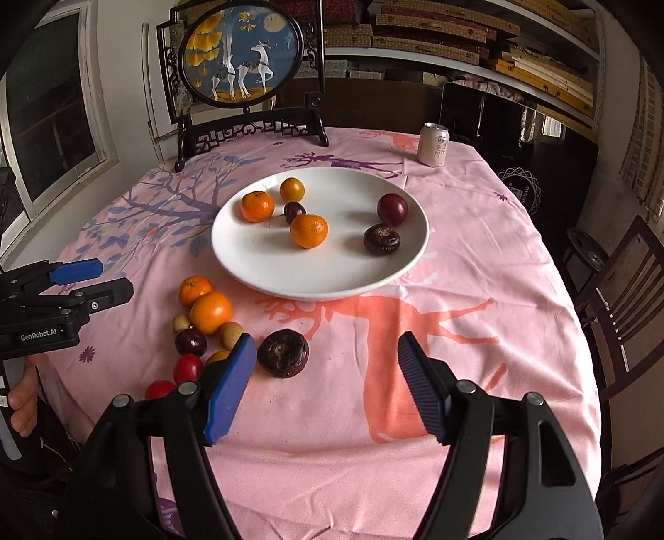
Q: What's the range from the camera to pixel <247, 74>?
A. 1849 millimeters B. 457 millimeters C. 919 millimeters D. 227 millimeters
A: B
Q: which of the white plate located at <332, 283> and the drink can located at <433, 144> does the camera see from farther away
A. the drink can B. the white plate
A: A
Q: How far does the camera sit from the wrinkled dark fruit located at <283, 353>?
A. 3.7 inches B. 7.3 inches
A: B
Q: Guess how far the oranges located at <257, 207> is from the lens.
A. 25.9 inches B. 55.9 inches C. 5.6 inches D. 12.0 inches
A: D
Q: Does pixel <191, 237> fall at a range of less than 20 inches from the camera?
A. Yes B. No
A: A
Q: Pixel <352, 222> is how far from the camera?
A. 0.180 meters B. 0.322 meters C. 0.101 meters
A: B
